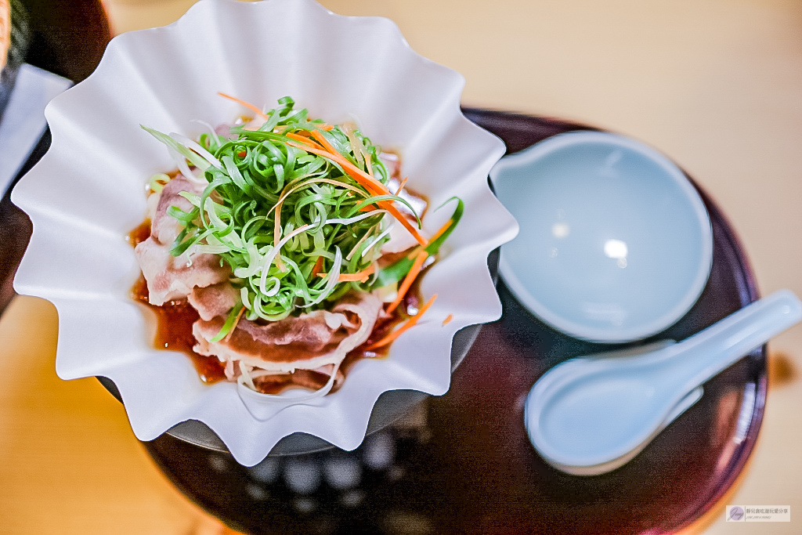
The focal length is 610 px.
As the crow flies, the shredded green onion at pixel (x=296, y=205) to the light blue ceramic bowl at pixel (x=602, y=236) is 15.5 cm.
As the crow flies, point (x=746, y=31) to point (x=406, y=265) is 25.8 cm.
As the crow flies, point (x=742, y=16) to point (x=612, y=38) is 8.1 cm.
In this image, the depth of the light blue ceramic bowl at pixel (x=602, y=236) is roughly 30.5 cm.
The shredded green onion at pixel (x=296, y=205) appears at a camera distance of 24.6 cm.
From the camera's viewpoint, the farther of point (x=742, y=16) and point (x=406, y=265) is point (x=742, y=16).
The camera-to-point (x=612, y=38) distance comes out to 35.3 cm.
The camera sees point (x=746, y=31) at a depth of 35.8 cm.
